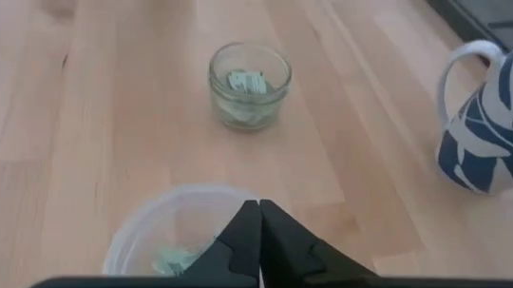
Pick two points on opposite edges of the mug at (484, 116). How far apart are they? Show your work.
Physical size ≈ 12.2 cm
Edge pixels: (484, 40), (484, 193)
Size in the image = 193 - 40 = 153 px
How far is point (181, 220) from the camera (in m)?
0.215
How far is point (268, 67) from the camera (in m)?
0.274
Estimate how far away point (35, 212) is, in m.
0.231
